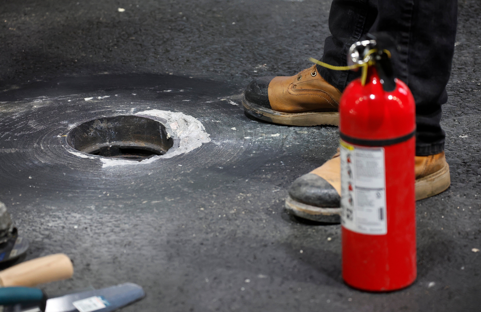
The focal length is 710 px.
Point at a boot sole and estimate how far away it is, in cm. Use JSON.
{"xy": [334, 213], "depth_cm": 121.7}
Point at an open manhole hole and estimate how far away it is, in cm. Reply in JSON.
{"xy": [120, 137], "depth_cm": 167.8}
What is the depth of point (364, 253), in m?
1.041
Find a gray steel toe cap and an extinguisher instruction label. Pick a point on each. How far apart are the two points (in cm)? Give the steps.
Gray steel toe cap: at (314, 191), depth: about 121.1 cm
Extinguisher instruction label: at (363, 189), depth: about 101.8 cm
Offset across the image: about 5.1 cm
Depth offset = 121.1 - 101.8 = 19.3 cm
Total distance = sqrt(offset across the image^2 + depth offset^2) = sqrt(5.1^2 + 19.3^2) = 20.0 cm
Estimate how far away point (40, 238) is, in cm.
120.6
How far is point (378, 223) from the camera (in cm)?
102.5
